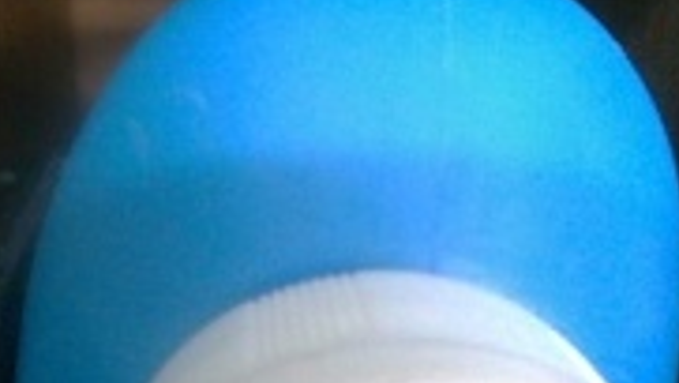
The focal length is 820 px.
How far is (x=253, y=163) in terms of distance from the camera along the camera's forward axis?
6.5cm

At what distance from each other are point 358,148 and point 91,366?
30 millimetres

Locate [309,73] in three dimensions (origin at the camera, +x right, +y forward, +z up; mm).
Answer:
(-3, 65, 9)

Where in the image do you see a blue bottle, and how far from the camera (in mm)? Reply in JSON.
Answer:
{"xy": [354, 118], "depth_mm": 65}

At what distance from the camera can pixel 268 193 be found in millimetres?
65

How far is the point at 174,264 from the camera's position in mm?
66

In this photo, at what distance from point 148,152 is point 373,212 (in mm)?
19

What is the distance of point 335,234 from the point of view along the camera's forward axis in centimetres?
6.6

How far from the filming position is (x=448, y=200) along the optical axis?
6.7 cm

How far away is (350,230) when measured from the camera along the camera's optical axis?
0.066 m

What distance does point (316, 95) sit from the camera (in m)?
0.065

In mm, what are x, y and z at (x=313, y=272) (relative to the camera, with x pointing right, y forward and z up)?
(-2, 66, -6)

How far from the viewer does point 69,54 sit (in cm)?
21.3
